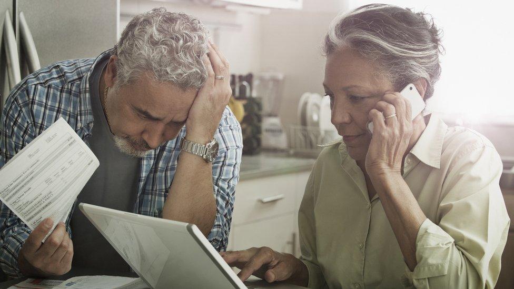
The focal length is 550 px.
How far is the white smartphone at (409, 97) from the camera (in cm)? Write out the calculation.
Edges: (370, 132), (416, 87)
True size parallel to the image plane ≈ 14.4 cm
Size in the image = sqrt((416 - 370)^2 + (132 - 87)^2) = 64 px
Distance = focal length * true size / size in the image = 550 * 14.4 / 64 = 123.8 cm
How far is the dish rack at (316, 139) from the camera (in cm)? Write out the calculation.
Edges: (287, 132), (340, 139)
True size parallel to the image plane ≈ 30.4 cm
Size in the image = sqrt((340 - 287)^2 + (139 - 132)^2) = 53 px
Distance = focal length * true size / size in the image = 550 * 30.4 / 53 = 315.5 cm
